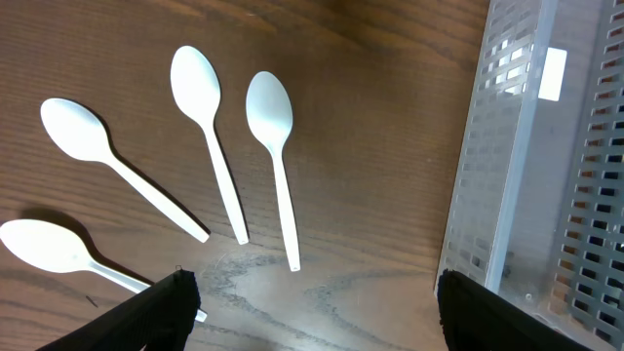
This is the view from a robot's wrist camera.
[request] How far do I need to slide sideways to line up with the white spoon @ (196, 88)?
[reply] 9.7 cm to the left
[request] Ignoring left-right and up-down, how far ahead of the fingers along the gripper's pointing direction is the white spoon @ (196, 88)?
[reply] about 19.4 cm
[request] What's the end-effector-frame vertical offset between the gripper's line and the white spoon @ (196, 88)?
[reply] 2.3 cm up
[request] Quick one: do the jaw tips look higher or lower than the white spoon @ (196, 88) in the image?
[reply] lower
